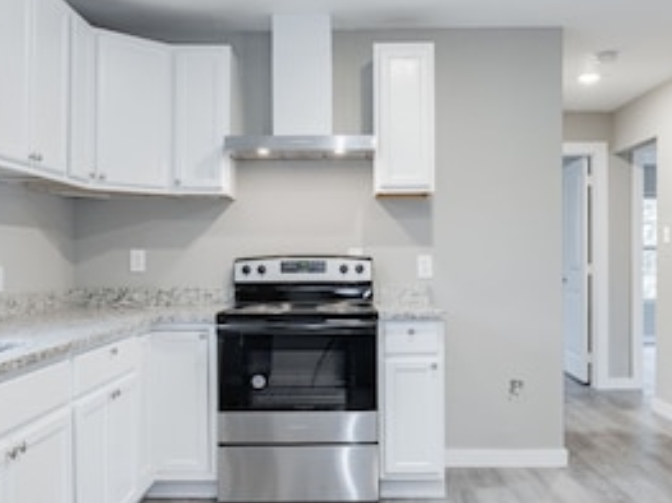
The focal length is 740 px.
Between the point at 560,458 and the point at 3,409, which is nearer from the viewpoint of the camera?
the point at 3,409

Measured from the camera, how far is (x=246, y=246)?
408cm

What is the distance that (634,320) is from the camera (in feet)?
21.3

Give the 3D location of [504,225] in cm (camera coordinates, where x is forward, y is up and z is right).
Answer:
(408, 13, 93)

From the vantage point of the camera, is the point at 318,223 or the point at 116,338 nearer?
the point at 116,338

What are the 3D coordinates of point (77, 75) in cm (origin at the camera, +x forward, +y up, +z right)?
(336, 79, -116)

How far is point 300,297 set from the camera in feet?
13.0

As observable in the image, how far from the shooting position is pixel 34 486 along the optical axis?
216 cm

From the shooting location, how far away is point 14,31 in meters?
2.72

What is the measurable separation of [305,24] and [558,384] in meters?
2.35

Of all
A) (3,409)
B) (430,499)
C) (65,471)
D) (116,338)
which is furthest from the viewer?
(430,499)

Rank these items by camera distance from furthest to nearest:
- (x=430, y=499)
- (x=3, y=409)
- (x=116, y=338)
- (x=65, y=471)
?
(x=430, y=499) → (x=116, y=338) → (x=65, y=471) → (x=3, y=409)

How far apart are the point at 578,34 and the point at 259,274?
2260 millimetres

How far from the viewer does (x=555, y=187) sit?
407cm

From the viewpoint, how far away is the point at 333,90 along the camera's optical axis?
4.06m

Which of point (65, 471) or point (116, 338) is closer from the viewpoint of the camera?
point (65, 471)

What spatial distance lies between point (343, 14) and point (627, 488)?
2.81 meters

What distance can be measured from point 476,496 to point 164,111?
2.47m

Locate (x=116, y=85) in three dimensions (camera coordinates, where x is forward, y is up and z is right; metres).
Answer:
(3.62, 0.80, -1.07)

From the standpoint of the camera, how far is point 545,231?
406 cm

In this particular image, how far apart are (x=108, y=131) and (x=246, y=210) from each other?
2.82ft

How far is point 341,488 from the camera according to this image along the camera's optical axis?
11.3ft

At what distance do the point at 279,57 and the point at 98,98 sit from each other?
943 mm
